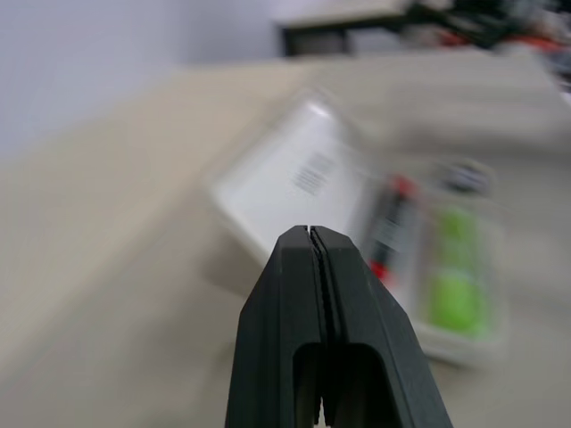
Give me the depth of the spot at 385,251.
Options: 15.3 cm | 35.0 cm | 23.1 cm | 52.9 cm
23.1 cm

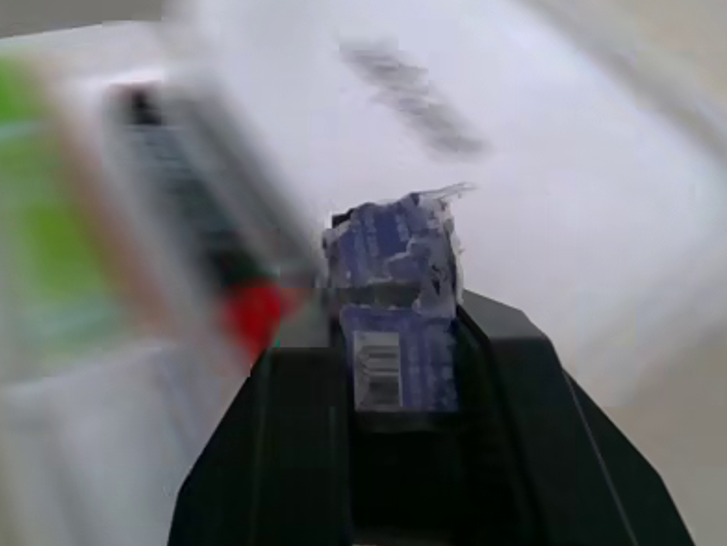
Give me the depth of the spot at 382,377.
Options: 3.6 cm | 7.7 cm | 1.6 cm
7.7 cm

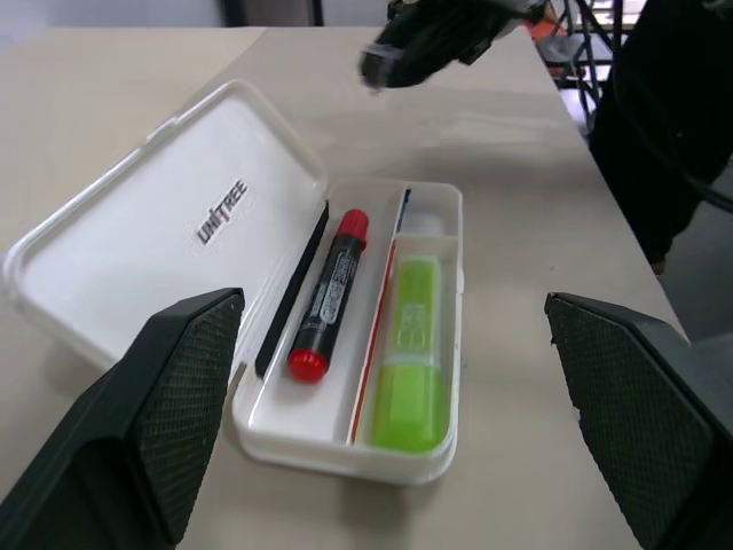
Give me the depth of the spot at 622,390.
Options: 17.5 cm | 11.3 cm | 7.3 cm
7.3 cm

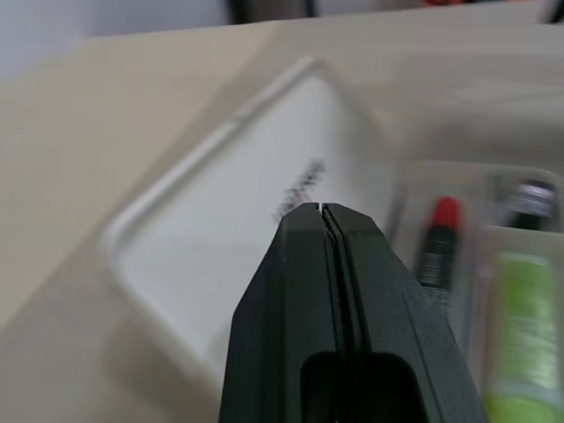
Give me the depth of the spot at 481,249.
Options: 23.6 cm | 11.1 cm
23.6 cm

